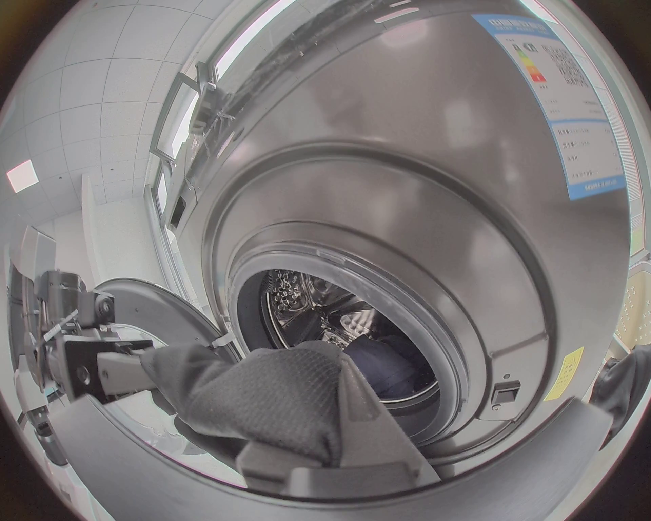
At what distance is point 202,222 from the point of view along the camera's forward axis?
0.20 meters

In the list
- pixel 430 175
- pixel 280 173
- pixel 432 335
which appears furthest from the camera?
pixel 280 173

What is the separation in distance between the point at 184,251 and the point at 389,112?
1.192ft

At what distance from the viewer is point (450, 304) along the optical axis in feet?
0.30

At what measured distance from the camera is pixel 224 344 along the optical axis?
27.9 cm

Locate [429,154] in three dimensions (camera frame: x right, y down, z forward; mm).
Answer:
(44, -45, 61)

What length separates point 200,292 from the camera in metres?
0.29

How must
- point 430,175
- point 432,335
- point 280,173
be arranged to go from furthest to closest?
point 280,173 → point 432,335 → point 430,175

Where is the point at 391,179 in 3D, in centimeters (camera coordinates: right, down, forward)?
(3.6, -4.3, 8.6)

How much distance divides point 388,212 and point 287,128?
0.08 metres

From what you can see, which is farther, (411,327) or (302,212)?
(302,212)

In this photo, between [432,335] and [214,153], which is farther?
[214,153]

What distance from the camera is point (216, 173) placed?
14.4 cm

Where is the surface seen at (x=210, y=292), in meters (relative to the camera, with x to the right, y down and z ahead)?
(-0.192, 0.056, 0.262)

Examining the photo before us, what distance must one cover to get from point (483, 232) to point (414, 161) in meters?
0.05

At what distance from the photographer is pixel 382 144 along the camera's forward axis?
7.0 cm

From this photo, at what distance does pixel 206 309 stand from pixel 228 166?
289mm

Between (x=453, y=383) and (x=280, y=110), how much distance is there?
0.713ft

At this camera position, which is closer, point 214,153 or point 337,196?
point 337,196

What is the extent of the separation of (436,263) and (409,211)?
0.109ft

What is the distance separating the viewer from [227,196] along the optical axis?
6.13 inches

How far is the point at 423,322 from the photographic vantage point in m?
0.10

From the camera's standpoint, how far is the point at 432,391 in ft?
0.59
